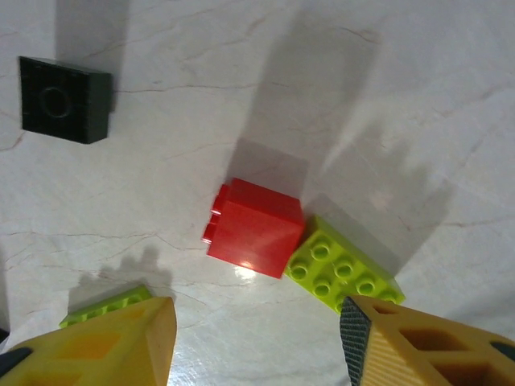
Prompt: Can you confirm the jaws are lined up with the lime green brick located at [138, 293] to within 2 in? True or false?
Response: false

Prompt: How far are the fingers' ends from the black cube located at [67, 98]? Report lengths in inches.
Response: 4.8 in

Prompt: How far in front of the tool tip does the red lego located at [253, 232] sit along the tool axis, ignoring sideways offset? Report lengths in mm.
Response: 55 mm

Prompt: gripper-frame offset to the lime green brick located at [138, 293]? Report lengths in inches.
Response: left 2.8 in, down 2.7 in, forward 3.1 in

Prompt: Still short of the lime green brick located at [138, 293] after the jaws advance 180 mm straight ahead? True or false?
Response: false

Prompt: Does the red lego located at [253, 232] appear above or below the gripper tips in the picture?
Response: above

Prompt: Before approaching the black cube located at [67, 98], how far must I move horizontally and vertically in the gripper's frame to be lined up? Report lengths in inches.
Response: left 3.3 in, up 1.9 in

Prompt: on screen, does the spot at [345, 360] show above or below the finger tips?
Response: below

